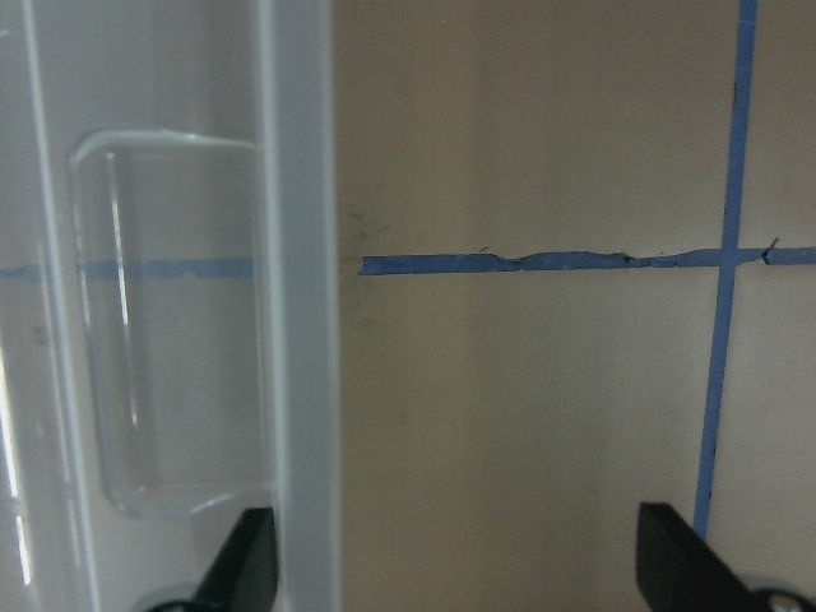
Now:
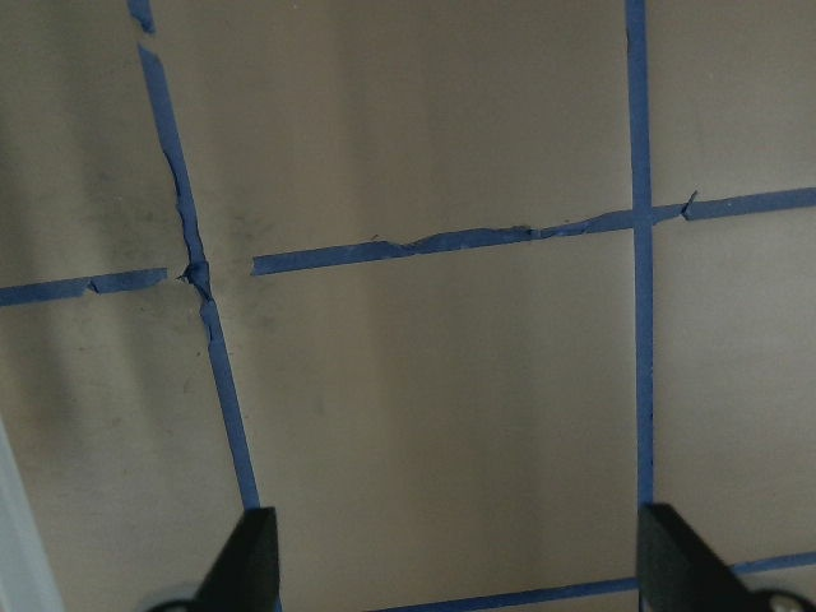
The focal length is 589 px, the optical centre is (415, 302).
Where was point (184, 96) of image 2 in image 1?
[323, 92]
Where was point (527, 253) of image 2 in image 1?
[622, 279]
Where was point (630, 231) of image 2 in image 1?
[716, 269]
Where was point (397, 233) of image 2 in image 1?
[505, 248]
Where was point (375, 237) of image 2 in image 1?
[484, 249]
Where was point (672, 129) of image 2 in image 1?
[763, 179]
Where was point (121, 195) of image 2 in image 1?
[244, 181]
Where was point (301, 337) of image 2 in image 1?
[397, 341]
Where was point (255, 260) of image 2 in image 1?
[365, 260]
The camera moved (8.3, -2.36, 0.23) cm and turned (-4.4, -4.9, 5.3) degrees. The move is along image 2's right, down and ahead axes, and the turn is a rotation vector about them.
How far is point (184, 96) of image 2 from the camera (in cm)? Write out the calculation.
Same point in image 1: (323, 92)
Lens distortion: small
Without the rotation = (323, 92) rotated by (4.4, 4.9, -5.3) degrees = (351, 50)
Disparity in x = 351 − 184 = 167 px
Pixels from centre = 351 − 415 = -64 px
Depth = (focal length × move right − pixels from centre × move ahead) / disparity = (589 × 8.3 − (-64) × 0.23) / 167 = (4888.7 − (-14.72)) / 167 = 4903.42 / 167 = 29.4 cm
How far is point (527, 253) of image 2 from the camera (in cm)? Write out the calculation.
Same point in image 1: (622, 279)
Lens distortion: small
Without the rotation = (622, 279) rotated by (4.4, 4.9, -5.3) degrees = (677, 210)
Disparity in x = 677 − 527 = 150 px
Pixels from centre = 677 − 415 = 262 px
Depth = (focal length × move right − pixels from centre × move ahead) / disparity = (589 × 8.3 − 262 × 0.23) / 150 = (4888.7 − 60.26) / 150 = 4828.44 / 150 = 32.2 cm
